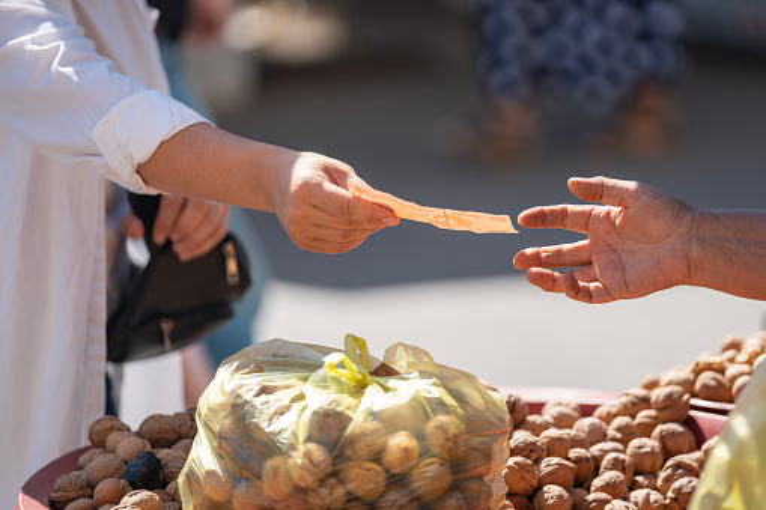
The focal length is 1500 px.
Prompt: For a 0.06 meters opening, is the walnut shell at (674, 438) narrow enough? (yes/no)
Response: Yes.

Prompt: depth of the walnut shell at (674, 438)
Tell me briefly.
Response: Close to 1.36 meters.

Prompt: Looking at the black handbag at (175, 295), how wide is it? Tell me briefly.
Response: Around 0.20 meters across.

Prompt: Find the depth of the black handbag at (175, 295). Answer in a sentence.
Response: It's 1.67 meters away.

